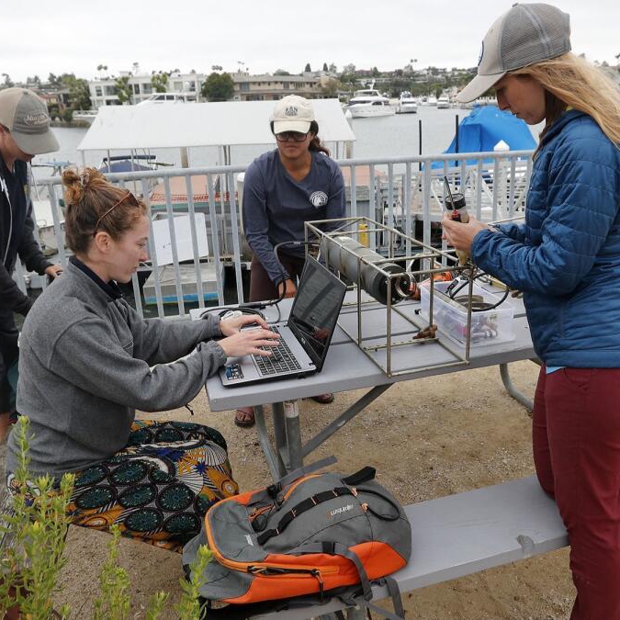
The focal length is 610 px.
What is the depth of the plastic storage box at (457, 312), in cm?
232.4
